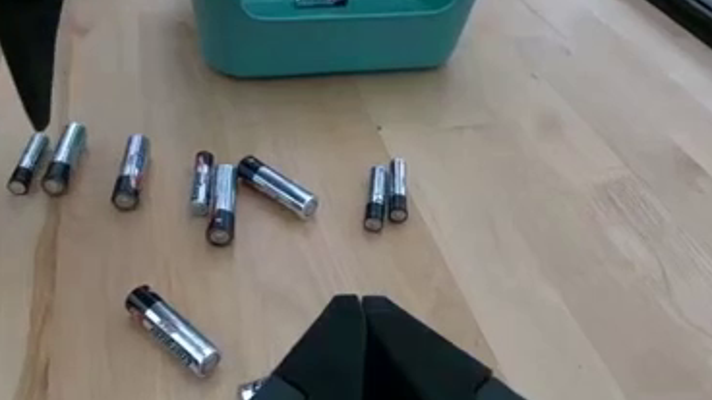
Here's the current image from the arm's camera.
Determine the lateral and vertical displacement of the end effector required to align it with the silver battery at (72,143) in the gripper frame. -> Left: 141 mm and down: 34 mm
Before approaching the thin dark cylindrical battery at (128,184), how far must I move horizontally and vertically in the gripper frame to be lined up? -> Left: 103 mm and down: 49 mm
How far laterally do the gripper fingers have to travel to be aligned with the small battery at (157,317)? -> Left: 73 mm
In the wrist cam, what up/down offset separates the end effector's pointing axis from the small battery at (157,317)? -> Down: 83 mm
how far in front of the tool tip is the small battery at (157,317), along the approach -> 138 mm
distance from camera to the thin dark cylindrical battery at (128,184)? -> 329 mm
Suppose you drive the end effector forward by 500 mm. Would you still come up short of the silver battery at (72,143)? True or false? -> False
